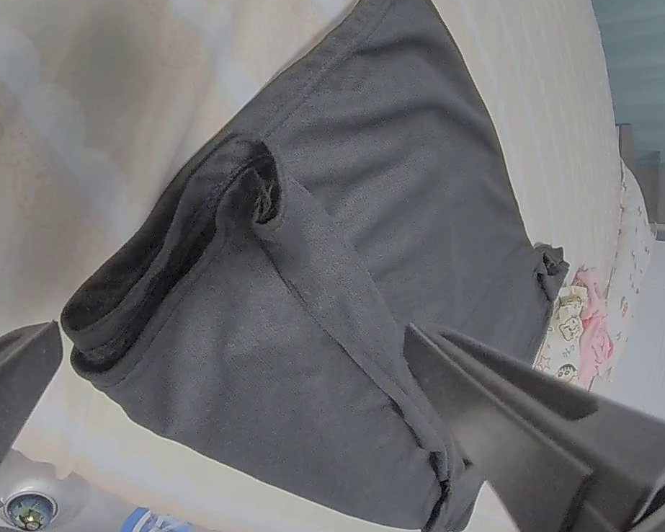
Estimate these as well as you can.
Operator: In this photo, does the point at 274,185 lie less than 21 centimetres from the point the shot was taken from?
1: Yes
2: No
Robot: 1
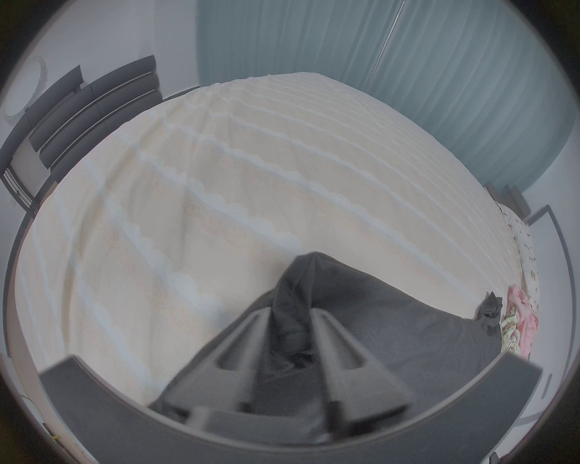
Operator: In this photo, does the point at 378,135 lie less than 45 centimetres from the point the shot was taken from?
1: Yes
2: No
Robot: 1
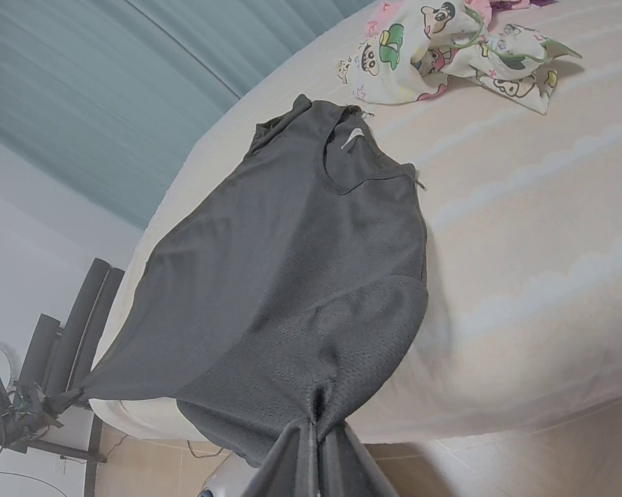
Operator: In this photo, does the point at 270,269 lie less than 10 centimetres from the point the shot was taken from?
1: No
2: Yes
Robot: 1
